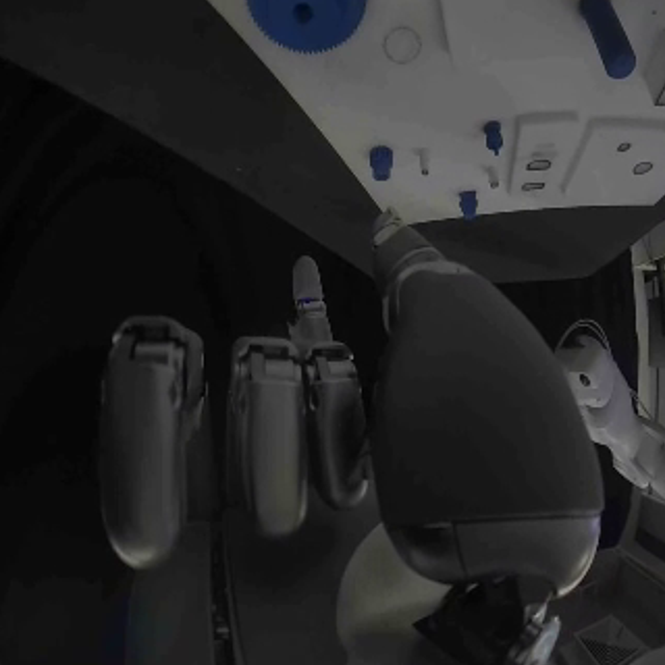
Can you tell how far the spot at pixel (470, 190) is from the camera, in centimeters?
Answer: 27.4 cm
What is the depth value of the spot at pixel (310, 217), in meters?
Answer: 0.382 m
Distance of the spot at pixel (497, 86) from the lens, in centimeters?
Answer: 13.9 cm
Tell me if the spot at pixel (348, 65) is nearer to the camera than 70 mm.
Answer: No
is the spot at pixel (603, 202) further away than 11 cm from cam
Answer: Yes
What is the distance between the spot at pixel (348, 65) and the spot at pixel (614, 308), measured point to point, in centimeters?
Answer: 157.3 cm
